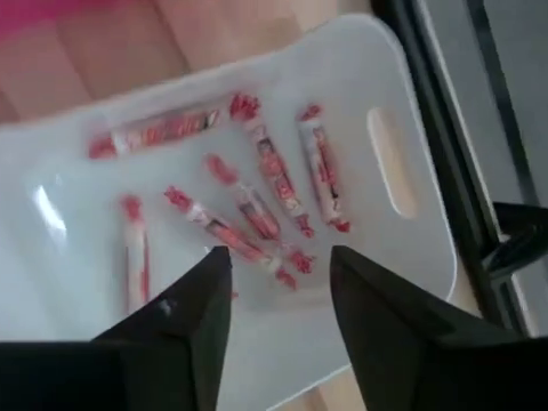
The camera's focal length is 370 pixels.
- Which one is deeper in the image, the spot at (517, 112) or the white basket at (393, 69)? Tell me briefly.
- The spot at (517, 112), it's more distant.
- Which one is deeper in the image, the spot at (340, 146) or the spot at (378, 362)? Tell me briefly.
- The spot at (340, 146), it's more distant.
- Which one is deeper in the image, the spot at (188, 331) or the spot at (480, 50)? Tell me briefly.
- The spot at (480, 50), it's more distant.
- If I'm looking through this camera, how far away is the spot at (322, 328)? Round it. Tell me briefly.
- I'd say 19 centimeters.
